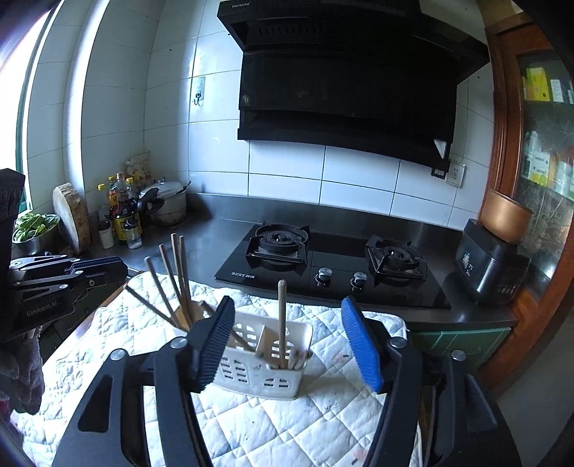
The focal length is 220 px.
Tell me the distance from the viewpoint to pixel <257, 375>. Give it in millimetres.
about 268 mm
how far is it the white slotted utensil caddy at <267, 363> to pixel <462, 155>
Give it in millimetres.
about 1109 mm
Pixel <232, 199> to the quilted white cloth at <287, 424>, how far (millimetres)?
about 921 mm
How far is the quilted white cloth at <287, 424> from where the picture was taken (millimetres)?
about 259 mm
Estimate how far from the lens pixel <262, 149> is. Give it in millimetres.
about 901 mm
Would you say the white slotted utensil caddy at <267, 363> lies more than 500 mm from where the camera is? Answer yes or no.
no
